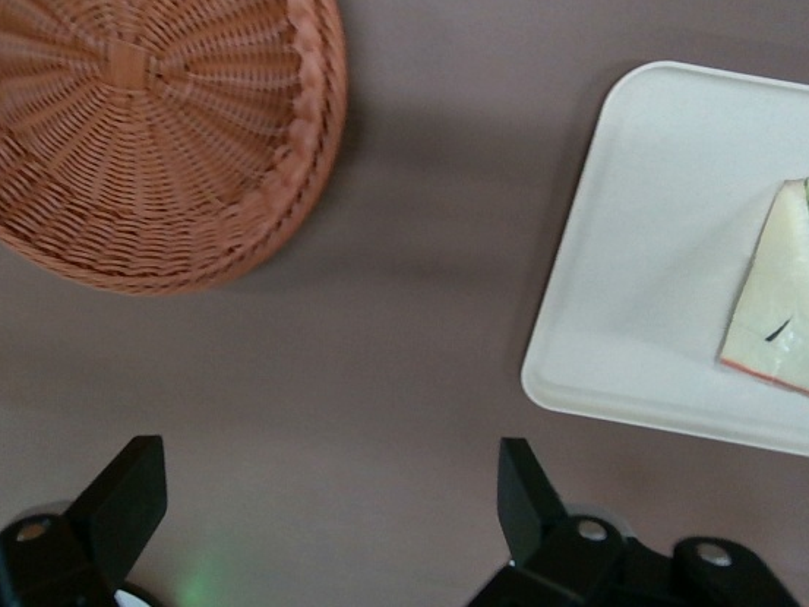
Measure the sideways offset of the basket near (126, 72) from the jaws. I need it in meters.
left 0.152 m

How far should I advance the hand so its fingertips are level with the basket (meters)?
approximately 0.234 m

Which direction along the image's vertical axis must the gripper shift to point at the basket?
up

